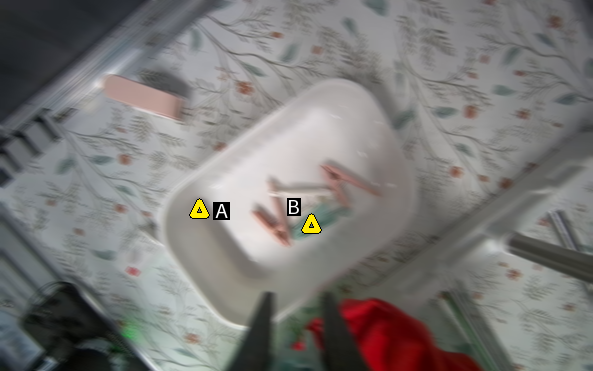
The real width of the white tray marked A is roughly 161 millimetres.
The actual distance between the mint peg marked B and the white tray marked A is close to 136 millimetres.
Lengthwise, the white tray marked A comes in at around 241 millimetres.
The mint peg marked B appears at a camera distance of 249 millimetres.
